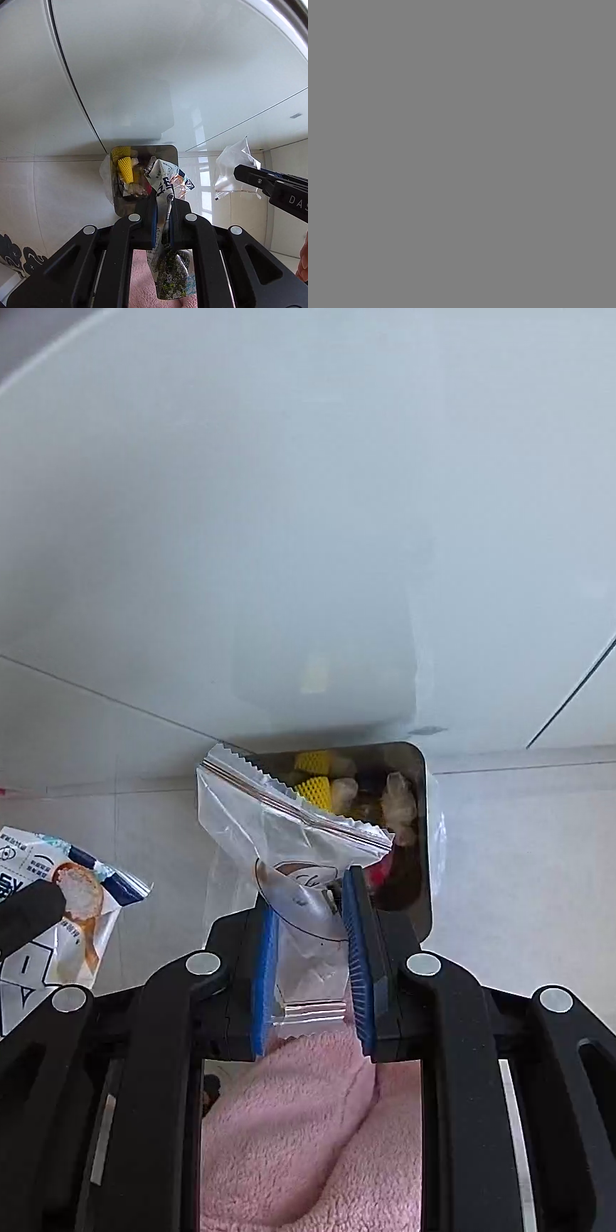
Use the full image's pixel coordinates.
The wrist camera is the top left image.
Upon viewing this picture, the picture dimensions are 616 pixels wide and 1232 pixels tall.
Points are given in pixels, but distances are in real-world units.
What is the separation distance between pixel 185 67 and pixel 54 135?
14.38 inches

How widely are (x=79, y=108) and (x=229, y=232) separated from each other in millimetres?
261

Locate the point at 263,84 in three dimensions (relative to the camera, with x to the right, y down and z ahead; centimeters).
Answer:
(16.7, -10.7, 15.8)

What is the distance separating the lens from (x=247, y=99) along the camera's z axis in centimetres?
21.1

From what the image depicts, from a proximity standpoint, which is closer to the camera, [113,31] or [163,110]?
[113,31]

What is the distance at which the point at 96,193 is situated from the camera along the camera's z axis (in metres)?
0.656

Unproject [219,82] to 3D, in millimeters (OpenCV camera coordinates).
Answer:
(88, -100, 169)

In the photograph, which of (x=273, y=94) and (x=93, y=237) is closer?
(x=93, y=237)

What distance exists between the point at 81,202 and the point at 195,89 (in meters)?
0.694

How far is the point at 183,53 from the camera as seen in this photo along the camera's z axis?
0.122 m

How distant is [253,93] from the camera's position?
0.619ft

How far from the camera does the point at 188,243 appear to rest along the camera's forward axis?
2.55 inches

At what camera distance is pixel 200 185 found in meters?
0.783

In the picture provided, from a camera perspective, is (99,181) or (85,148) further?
(99,181)

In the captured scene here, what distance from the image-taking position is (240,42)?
9.3cm

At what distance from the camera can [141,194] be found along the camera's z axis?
52.7 centimetres

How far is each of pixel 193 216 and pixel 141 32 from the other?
14.7 cm
